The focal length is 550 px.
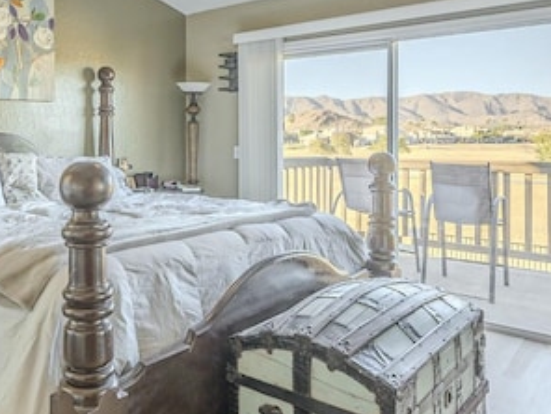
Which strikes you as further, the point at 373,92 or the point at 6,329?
the point at 373,92

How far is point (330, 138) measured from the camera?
15.8 ft

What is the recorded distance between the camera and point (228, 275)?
211 cm

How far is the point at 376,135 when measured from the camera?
450 centimetres

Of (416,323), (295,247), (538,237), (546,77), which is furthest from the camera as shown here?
(538,237)

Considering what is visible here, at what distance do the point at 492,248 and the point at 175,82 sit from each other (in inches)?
114

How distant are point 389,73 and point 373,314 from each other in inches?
108

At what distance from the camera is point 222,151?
5094 millimetres

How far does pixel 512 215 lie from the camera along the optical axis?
5011 mm

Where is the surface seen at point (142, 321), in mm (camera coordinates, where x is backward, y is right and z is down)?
(-1758, -426, 361)

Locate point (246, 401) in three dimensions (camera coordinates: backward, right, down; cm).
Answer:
(-192, -11, 63)

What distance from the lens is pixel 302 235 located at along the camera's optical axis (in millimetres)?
2608

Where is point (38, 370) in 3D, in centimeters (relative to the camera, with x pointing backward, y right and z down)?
(-159, -70, 48)

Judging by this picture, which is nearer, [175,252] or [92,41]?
[175,252]

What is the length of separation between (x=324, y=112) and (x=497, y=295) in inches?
72.8

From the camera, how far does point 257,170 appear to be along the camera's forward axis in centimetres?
484

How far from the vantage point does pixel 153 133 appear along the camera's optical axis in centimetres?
487

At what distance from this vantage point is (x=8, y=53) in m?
3.56

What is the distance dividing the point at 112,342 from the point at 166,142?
11.9 ft

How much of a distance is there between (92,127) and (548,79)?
320 cm

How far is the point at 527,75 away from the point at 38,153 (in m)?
3.39

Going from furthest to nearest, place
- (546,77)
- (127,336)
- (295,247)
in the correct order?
(546,77) → (295,247) → (127,336)

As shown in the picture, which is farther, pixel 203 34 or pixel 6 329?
pixel 203 34
